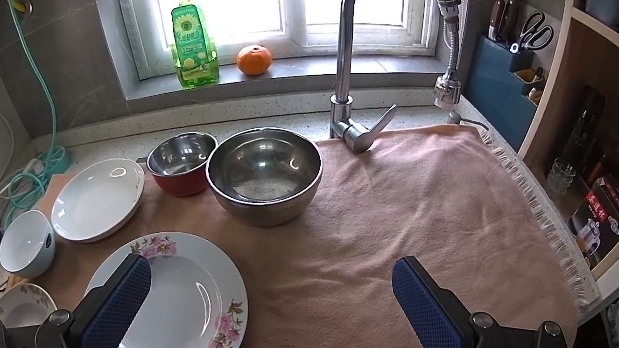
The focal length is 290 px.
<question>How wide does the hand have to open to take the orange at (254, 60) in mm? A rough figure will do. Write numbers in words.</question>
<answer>Seventy-eight millimetres</answer>
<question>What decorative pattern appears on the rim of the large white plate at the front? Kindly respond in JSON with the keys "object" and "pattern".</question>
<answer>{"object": "large white plate", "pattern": "pink flowers with green leaves"}</answer>
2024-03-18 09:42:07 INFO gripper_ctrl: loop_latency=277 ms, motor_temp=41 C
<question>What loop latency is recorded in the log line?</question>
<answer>The recorded loop latency is 277 ms.</answer>
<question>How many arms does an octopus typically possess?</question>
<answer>An octopus typically possesses eight arms.</answer>
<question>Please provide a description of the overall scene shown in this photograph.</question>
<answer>The photograph shows a kitchen counter beneath a window, largely covered by a pinkish-brown cloth with a fringed edge. White plates and metal bowls are arranged on the left, while a chrome faucet stands near the centre. A green bottle and an orange fruit rest on the windowsill.</answer>
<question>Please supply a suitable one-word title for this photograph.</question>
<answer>Kitchen</answer>
